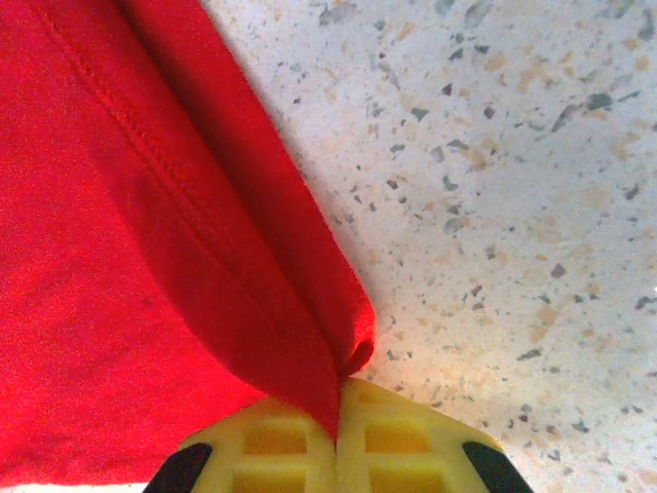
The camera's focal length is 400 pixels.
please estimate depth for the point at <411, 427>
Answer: Maybe 71 mm.
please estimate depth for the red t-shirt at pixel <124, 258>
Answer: Maybe 110 mm.
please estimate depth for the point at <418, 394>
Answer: Maybe 90 mm.
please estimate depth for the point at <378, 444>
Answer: Maybe 71 mm.
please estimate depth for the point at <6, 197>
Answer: Maybe 117 mm.
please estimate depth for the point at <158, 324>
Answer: Maybe 114 mm.
